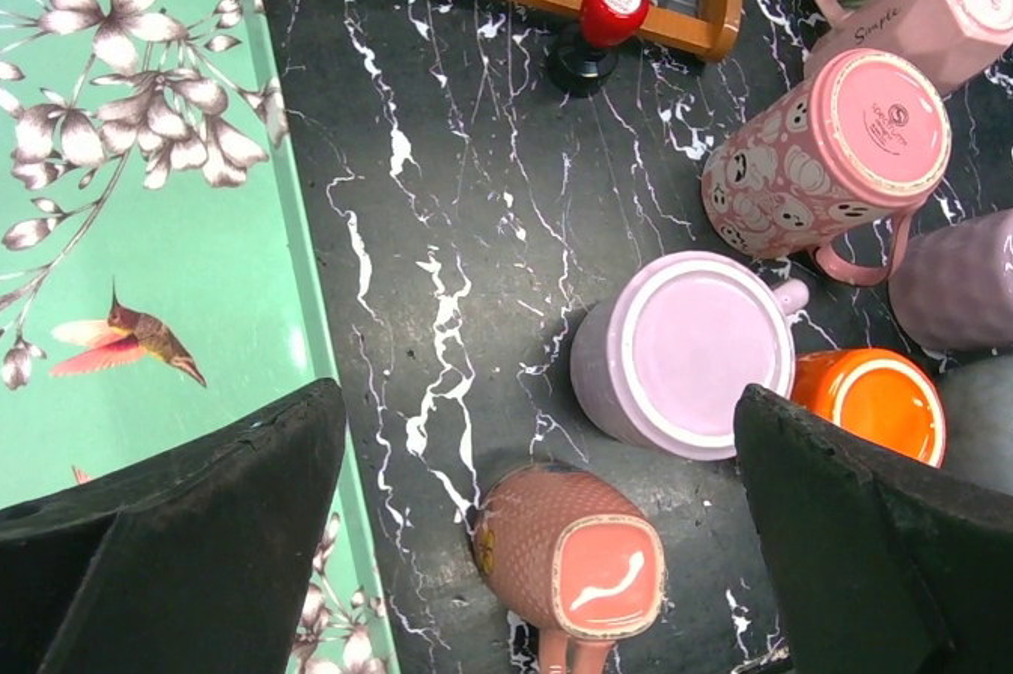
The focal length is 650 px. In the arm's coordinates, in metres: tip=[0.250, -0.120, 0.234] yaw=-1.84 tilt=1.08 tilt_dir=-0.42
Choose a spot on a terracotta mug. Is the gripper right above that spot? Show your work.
Terracotta mug: pixel (569, 555)
Going straight down, the gripper lands at: (432, 421)
Error right in the image: about 0.047 m
Error up in the image: about -0.057 m
Image right, in the arm's axes = (cos(yaw), sin(yaw)) = (cos(-1.84), sin(-1.84)) = (-0.266, -0.964)
Image up, in the arm's axes = (-sin(yaw), cos(yaw)) = (0.964, -0.266)
Move = error right * image right + error up * image up = 0.047 * (-0.266, -0.964) + (-0.057) * (0.964, -0.266) = (-0.067, -0.030) m
New position = tip + move = (0.250, -0.120) + (-0.067, -0.030) = (0.183, -0.150) m
Distance to move = sqrt((-0.067)^2 + (-0.030)^2) = 0.073 m
Lined up (within 0.02 m)? 0.073 >= 0.02, so no
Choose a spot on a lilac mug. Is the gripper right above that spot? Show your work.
Lilac mug: pixel (690, 349)
Going straight down, the gripper lands at: (432, 421)
Error right in the image: about 0.112 m
Error up in the image: about 0.033 m
Image right, in the arm's axes = (cos(yaw), sin(yaw)) = (cos(-1.84), sin(-1.84)) = (-0.266, -0.964)
Image up, in the arm's axes = (-sin(yaw), cos(yaw)) = (0.964, -0.266)
Move = error right * image right + error up * image up = 0.112 * (-0.266, -0.964) + 0.033 * (0.964, -0.266) = (0.002, -0.117) m
New position = tip + move = (0.250, -0.120) + (0.002, -0.117) = (0.252, -0.237) m
Distance to move = sqrt(0.002^2 + (-0.117)^2) = 0.117 m
Lined up (within 0.02 m)? 0.117 >= 0.02, so no
